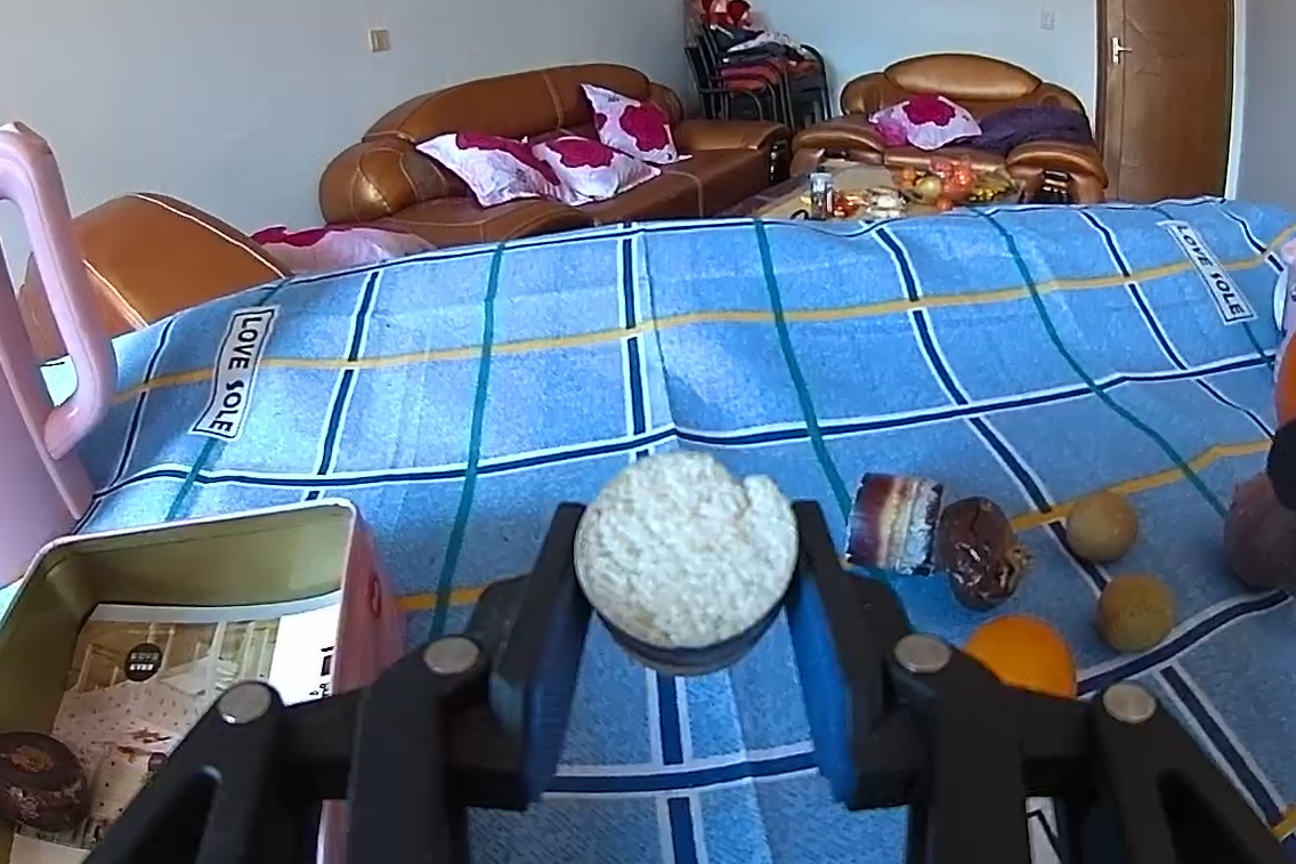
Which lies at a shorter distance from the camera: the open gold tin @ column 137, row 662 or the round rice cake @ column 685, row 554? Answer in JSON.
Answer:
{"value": "round rice cake"}
